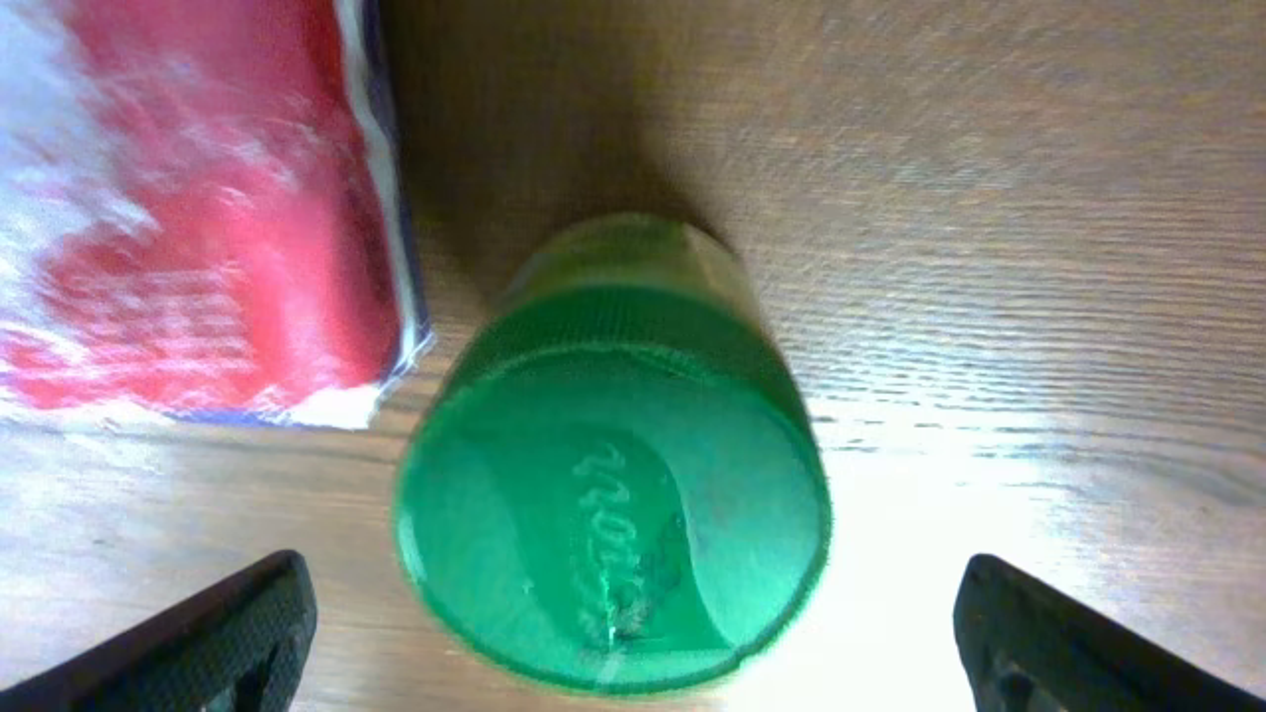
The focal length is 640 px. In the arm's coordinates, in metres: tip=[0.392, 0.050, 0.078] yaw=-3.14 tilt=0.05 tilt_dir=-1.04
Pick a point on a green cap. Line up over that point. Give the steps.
Green cap: at (614, 507)
Going straight down, the gripper lands at: (626, 589)
Error right in the image ≈ -0.001 m
Error up in the image ≈ 0.020 m
Image right, in the arm's axes = (cos(yaw), sin(yaw)) = (cos(-3.14), sin(-3.14)) = (-1.000, -0.002)
Image up, in the arm's axes = (-sin(yaw), cos(yaw)) = (0.002, -1.000)
Move = error right · image right + error up · image up = -0.001 · (-1.000, -0.002) + 0.020 · (0.002, -1.000) = (0.001, -0.020) m
New position = tip + move = (0.392, 0.050) + (0.001, -0.020) = (0.393, 0.030) m
Distance to move = √(0.001² + (-0.020)²) = 0.02002 m
Lined up before moving (within 0.02 m)? 0.02002 ≥ 0.02, so no
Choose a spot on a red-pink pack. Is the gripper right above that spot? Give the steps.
Red-pink pack: at (212, 287)
Going straight down, the gripper lands at: (626, 589)
Error right in the image ≈ -0.071 m
Error up in the image ≈ 0.037 m
Image right, in the arm's axes = (cos(yaw), sin(yaw)) = (cos(-3.14), sin(-3.14)) = (-1.000, -0.002)
Image up, in the arm's axes = (-sin(yaw), cos(yaw)) = (0.002, -1.000)
Move = error right · image right + error up · image up = -0.071 · (-1.000, -0.002) + 0.037 · (0.002, -1.000) = (0.071, -0.037) m
New position = tip + move = (0.392, 0.050) + (0.071, -0.037) = (0.463, 0.013) m
Distance to move = √(0.071² + (-0.037)²) = 0.080 m
Lined up (within 0.02 m)? 0.080 ≥ 0.02, so no
